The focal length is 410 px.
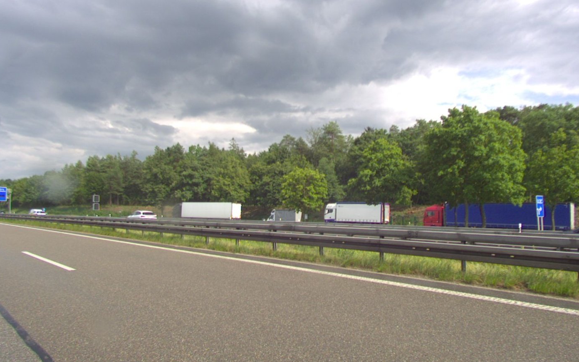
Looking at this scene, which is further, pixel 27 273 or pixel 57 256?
pixel 57 256

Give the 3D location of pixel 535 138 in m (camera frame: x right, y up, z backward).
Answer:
(33.01, 5.47, -56.73)

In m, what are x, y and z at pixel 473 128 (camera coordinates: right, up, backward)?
(15.40, 4.21, -35.19)

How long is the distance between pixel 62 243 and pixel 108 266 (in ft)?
31.0

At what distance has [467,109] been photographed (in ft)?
120

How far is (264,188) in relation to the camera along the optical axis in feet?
260

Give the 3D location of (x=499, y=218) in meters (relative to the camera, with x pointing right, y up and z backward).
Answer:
(24.89, -4.36, -49.54)

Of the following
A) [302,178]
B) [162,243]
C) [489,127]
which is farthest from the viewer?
[302,178]

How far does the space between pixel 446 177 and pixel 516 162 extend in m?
5.41

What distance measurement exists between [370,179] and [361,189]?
4.40 feet

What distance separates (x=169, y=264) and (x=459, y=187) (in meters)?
30.9

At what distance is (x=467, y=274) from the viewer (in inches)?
311

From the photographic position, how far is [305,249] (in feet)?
45.2

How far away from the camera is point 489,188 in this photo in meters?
34.5

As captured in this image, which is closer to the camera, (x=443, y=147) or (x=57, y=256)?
(x=57, y=256)

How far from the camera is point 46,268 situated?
33.3 feet

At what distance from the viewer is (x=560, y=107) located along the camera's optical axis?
57.6m

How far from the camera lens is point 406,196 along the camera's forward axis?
70.4 meters

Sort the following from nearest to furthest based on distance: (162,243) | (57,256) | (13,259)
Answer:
(13,259)
(57,256)
(162,243)

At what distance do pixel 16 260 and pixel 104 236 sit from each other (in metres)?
10.1

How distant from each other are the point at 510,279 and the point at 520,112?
83.4 metres

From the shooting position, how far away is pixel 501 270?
8456 millimetres

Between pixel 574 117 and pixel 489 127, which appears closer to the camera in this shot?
pixel 489 127
